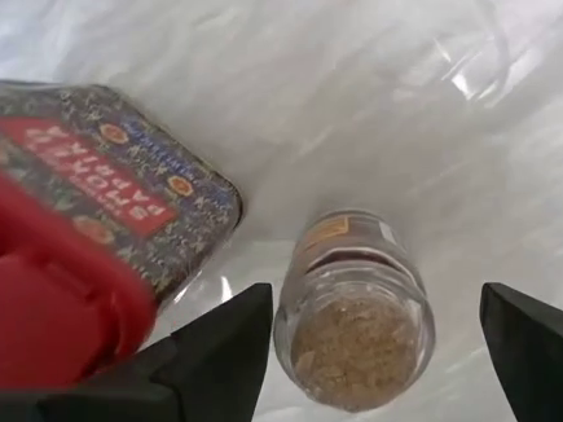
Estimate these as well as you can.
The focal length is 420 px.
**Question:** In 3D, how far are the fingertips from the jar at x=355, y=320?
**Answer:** Around 0.7 inches to the jar at x=355, y=320.

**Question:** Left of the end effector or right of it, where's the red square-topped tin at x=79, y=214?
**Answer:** Going by the photo, left.

